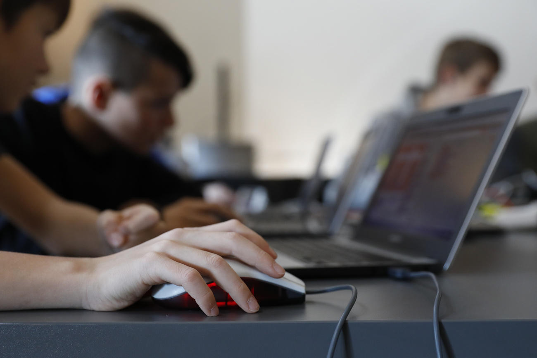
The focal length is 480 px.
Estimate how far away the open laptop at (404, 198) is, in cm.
69.5
